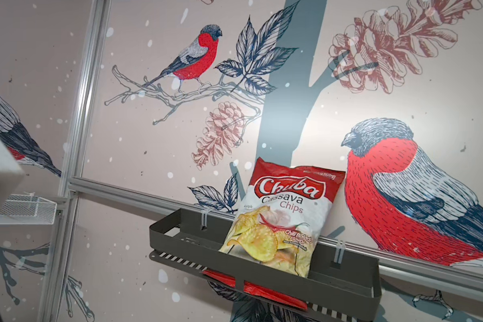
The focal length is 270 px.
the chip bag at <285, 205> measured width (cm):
15.8
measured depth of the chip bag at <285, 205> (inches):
19.3
